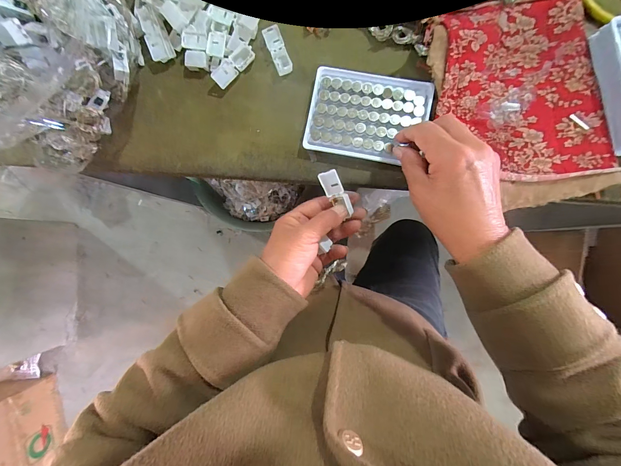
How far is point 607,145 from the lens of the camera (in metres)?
0.28

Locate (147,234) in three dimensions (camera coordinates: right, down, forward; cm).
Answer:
(-61.1, 0.6, 106.1)

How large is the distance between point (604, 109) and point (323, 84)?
0.950 ft

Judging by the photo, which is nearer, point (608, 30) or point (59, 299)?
point (608, 30)

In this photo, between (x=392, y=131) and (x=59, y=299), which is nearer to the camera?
(x=392, y=131)

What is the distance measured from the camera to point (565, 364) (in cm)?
20.6

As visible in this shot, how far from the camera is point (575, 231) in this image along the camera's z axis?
0.69 meters

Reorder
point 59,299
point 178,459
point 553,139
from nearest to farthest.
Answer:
point 178,459, point 553,139, point 59,299

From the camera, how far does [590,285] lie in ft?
3.04

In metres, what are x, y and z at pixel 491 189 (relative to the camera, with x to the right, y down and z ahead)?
(0.150, -0.036, 0.234)

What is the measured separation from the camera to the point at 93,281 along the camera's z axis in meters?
1.05

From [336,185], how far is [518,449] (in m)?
0.23

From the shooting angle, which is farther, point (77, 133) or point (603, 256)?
point (603, 256)

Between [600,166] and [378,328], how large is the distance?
280 mm

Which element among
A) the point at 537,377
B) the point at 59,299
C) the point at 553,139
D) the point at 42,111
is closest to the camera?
the point at 537,377

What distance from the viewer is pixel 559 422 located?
22.0cm

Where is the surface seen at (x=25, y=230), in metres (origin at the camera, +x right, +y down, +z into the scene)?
(-0.890, -0.008, 0.881)

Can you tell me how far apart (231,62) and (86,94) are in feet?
0.49

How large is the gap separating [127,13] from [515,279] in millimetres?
460

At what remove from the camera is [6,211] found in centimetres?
104.6

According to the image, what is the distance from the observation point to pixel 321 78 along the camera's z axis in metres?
0.31

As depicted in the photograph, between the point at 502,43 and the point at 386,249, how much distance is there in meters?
0.41

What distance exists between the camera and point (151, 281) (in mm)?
1064
